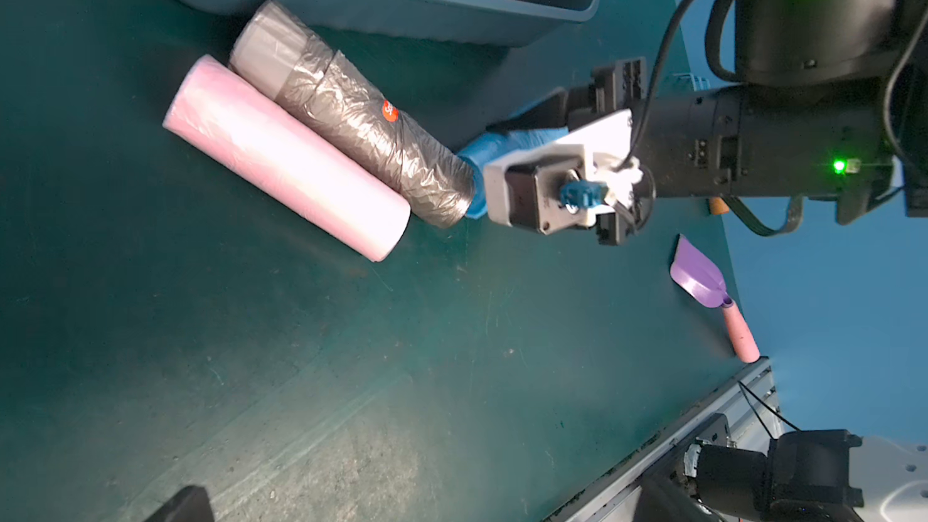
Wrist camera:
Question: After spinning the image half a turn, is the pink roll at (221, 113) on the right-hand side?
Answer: yes

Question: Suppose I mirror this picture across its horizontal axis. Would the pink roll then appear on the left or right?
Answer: left

